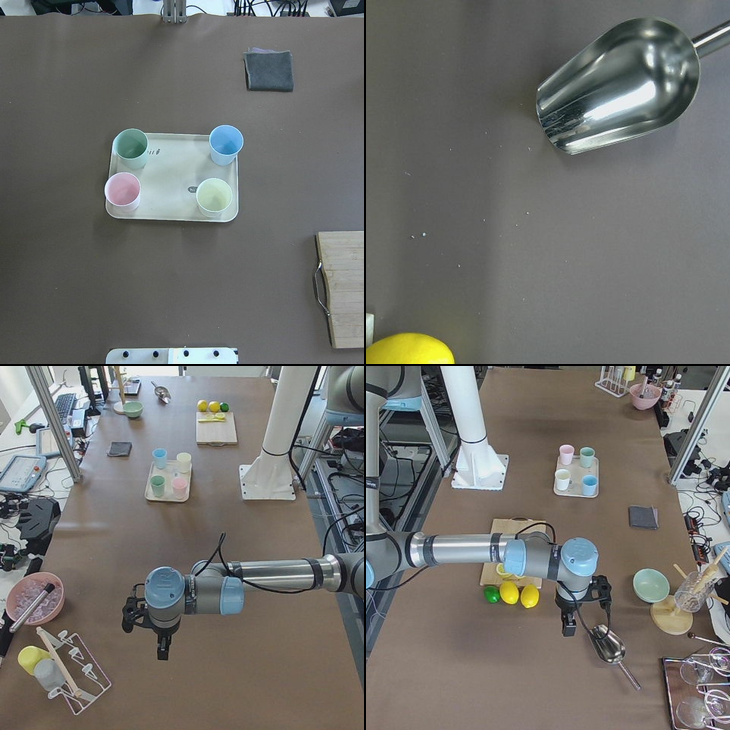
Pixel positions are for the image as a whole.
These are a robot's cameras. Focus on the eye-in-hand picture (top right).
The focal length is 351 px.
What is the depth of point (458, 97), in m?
0.34
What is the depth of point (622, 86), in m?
0.32
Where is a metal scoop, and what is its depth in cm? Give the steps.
Pixel: (620, 84)
Edge pixels: (637, 18), (695, 96)
Size in the image = √((695 - 637)² + (96 - 18)²) = 97 px
True size ≈ 8.4 cm
Distance from the camera = focal length × true size / size in the image = 351 × 8.4 / 97 = 30.4 cm
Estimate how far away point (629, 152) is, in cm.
34.7
